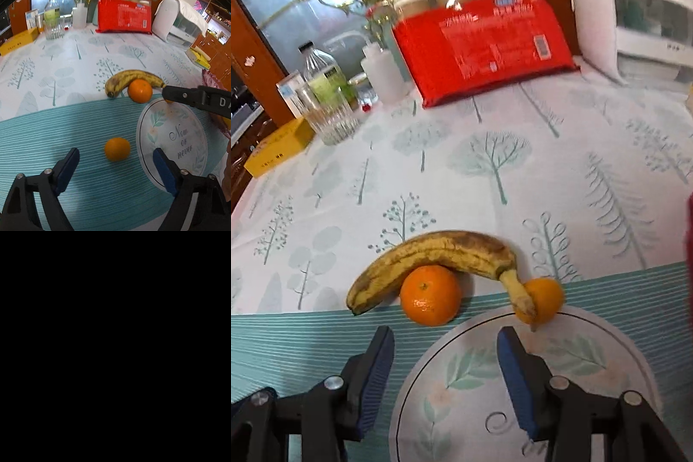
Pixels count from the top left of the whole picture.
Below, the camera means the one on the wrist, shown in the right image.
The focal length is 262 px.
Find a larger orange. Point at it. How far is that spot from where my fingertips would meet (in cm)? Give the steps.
Where the fingertips would meet: pixel (447, 336), depth ≈ 12.9 cm
Larger orange: pixel (430, 294), depth ≈ 17.7 cm
Ahead = object depth − fingertip depth = 17.7 − 12.9 = 4.8 cm
Right of the fingertips ≈ -1.1 cm
Down from the fingertips ≈ -1.6 cm
Total distance = √(ahead² + right² + down²) = √(4.8² + (-1.1)² + (-1.6)²) = 5.2 cm
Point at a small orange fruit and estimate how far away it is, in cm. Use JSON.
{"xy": [544, 299], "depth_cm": 15.9}
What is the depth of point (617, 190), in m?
0.209
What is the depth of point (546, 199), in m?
0.227
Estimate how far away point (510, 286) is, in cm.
16.5
